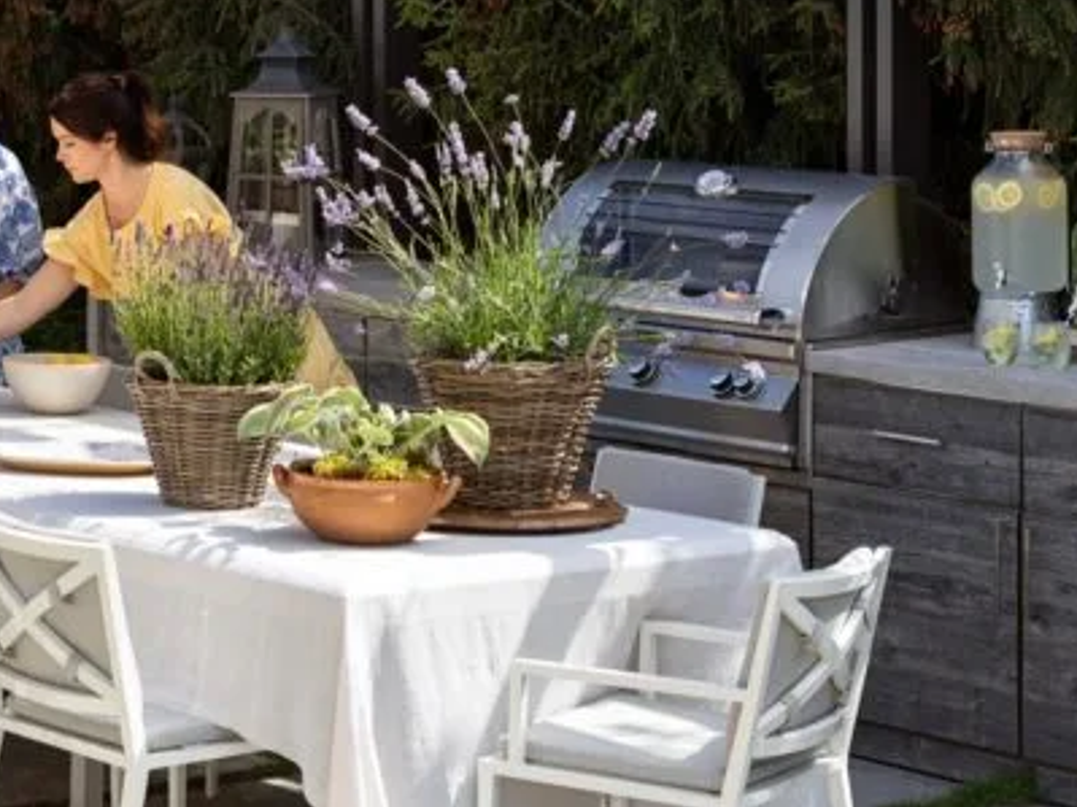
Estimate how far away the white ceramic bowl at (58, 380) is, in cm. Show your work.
Opposite edges: (4, 377), (109, 380)
Physical size ≈ 24.4 cm
Size in the image = √((109 - 4)² + (380 - 377)²) = 105 px
Focal length ≈ 3130 px
Distance from the camera = focal length × physical size / size in the image = 3130 × 24.4 / 105 = 727.4 cm
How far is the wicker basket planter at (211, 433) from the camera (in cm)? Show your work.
Opposite edges: (168, 365), (168, 509)
Physical size ≈ 28.1 cm
Size in the image = 509 - 365 = 144 px
Distance from the camera = focal length × physical size / size in the image = 3130 × 28.1 / 144 = 610.8 cm
